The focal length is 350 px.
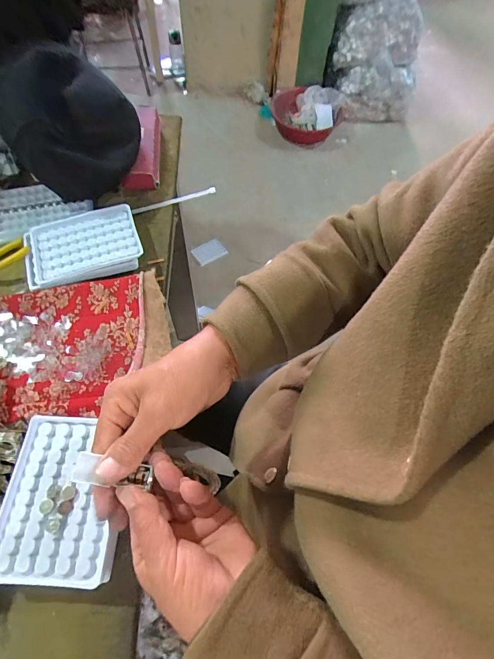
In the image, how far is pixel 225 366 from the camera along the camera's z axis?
0.271m

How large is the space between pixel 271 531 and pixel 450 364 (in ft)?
0.924

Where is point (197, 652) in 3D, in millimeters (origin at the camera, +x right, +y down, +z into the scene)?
(-28, 182, 196)

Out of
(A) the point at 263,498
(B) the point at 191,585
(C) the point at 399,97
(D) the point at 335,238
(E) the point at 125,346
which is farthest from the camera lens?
(C) the point at 399,97

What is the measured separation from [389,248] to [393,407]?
0.447 feet

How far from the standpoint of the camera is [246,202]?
57.71 inches

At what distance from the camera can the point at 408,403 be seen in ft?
0.620

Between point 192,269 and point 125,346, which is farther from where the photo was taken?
point 192,269

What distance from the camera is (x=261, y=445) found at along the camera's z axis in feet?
1.265

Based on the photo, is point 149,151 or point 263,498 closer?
point 263,498

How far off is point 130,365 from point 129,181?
0.924ft

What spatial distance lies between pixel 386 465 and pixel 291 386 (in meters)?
0.222

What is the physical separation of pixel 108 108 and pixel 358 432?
1.632 feet

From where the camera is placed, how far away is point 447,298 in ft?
0.598

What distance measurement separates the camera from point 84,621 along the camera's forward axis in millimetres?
282

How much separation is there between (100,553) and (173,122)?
62.9cm

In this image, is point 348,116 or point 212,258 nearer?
point 212,258

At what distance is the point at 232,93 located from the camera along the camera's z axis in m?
1.760

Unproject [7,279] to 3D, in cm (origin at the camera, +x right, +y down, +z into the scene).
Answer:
(-30.3, -6.3, 43.9)

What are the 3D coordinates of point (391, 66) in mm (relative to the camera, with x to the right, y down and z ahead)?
(628, -1145, 1507)

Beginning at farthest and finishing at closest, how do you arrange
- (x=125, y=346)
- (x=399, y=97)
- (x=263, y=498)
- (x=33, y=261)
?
(x=399, y=97) > (x=33, y=261) > (x=125, y=346) > (x=263, y=498)

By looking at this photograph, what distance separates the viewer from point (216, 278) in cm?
132.5

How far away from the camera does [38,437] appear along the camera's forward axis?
1.049 ft
